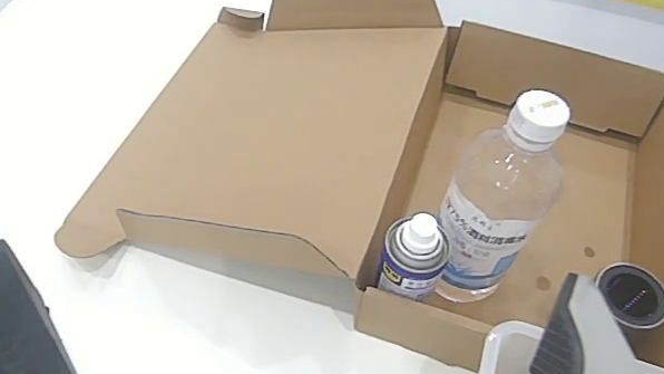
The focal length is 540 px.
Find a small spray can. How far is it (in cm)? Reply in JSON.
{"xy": [413, 262], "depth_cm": 34.3}
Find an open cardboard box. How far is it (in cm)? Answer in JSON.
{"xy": [259, 125], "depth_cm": 49.6}
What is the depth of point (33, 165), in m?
0.51
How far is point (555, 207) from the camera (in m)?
0.48
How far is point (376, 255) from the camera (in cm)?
40.4
